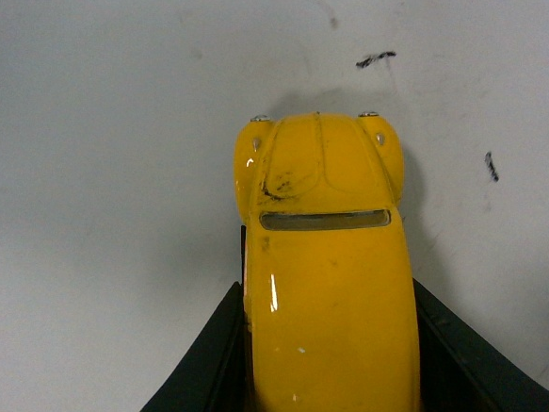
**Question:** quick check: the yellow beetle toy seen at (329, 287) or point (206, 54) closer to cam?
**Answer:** The yellow beetle toy seen at (329, 287).

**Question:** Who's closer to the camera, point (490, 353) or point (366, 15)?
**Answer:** Point (490, 353).

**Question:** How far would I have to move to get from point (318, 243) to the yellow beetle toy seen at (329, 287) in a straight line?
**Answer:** 1.0cm.

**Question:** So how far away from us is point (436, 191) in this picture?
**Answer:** 12.2cm.

